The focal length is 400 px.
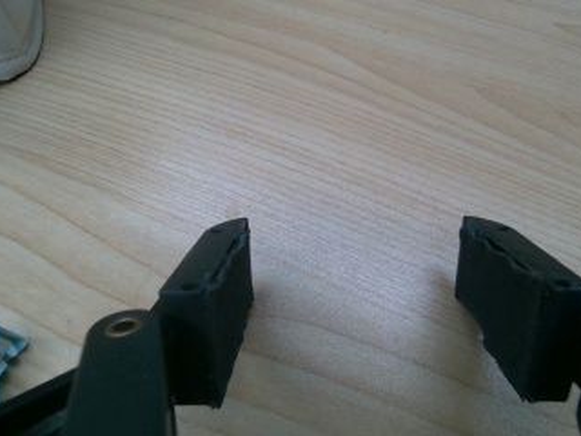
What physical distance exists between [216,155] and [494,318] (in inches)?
3.87

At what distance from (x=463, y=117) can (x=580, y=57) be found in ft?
0.21

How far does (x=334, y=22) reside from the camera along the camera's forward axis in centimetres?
17.1

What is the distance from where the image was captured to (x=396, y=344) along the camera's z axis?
0.10m

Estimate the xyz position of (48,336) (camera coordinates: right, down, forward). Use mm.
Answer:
(-63, 31, 107)

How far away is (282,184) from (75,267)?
6.5 cm

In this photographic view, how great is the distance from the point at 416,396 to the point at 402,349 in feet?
0.04

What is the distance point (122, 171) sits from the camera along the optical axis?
135 mm

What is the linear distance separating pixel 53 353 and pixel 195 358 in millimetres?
59

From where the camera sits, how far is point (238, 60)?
0.528 ft

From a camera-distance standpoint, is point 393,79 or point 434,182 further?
point 393,79

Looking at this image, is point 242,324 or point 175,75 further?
point 175,75

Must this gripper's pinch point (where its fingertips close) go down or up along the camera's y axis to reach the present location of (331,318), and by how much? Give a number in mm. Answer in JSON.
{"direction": "down", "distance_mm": 20}

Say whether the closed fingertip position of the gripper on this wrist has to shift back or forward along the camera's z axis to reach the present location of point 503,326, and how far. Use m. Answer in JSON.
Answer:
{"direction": "back", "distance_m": 0.041}

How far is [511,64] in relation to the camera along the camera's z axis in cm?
15.1

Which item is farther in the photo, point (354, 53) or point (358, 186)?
point (354, 53)

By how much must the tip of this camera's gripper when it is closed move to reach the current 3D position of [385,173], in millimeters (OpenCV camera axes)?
(14, -21, 16)

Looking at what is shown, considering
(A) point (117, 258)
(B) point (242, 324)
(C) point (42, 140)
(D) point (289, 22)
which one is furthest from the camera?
(D) point (289, 22)

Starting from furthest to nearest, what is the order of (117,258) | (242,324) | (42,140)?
(42,140) → (117,258) → (242,324)

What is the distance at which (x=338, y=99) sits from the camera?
0.479ft

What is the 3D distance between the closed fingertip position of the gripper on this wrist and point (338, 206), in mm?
15

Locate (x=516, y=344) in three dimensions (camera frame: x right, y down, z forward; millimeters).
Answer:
(40, 23, 67)

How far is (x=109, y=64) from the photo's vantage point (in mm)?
164

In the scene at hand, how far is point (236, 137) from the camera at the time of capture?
0.458ft

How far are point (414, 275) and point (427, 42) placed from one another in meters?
0.11

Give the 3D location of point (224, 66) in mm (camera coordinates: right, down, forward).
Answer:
(-26, -60, 160)

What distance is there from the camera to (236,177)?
5.13 inches
